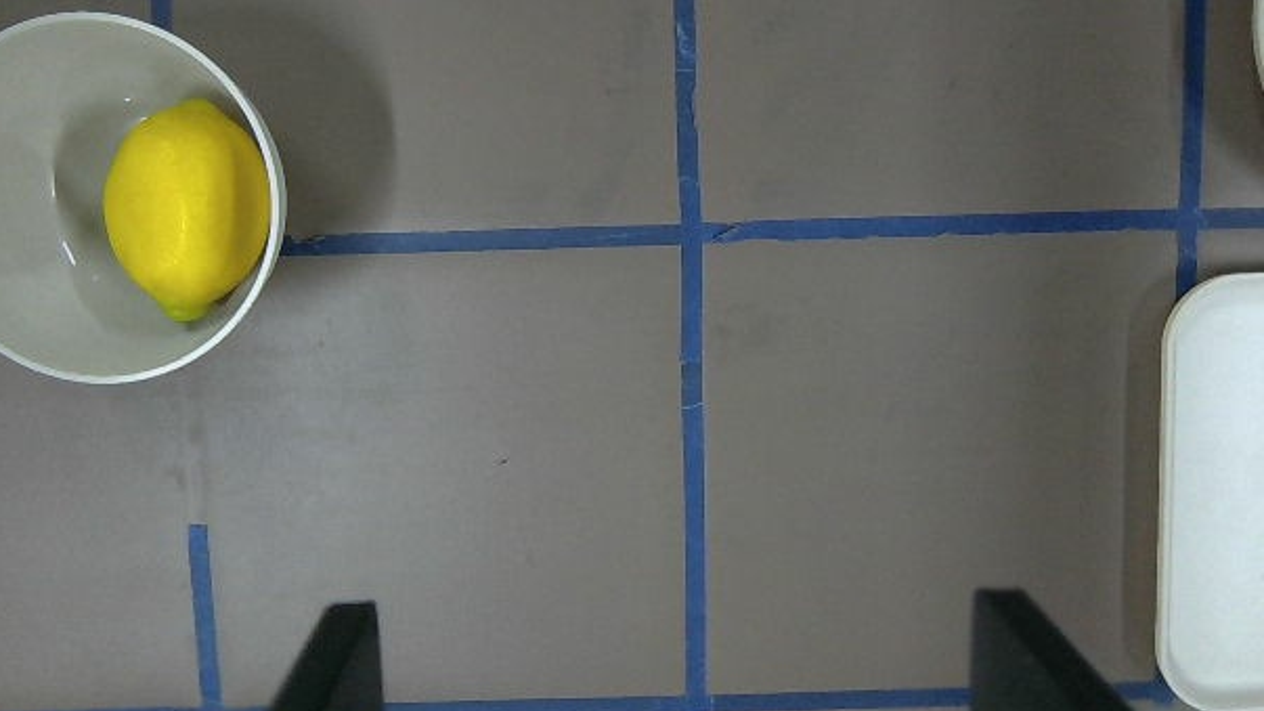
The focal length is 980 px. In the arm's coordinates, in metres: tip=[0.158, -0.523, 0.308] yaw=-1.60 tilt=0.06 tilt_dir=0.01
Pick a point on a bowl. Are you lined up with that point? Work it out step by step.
Bowl: at (28, 120)
Going straight down, the gripper lands at: (626, 351)
Error right in the image ≈ -0.261 m
Error up in the image ≈ 0.114 m
Image right, in the arm's axes = (cos(yaw), sin(yaw)) = (cos(-1.60), sin(-1.60)) = (-0.029, -1.000)
Image up, in the arm's axes = (-sin(yaw), cos(yaw)) = (1.000, -0.029)
Move = error right × image right + error up × image up = -0.261 × (-0.029, -1.000) + 0.114 × (1.000, -0.029) = (0.122, 0.258) m
Goal = tip + move = (0.158, -0.523) + (0.122, 0.258) = (0.280, -0.265) m
Distance to move = √(0.122² + 0.258²) = 0.285 m
Lined up (within 0.02 m)? 0.285 ≥ 0.02, so no
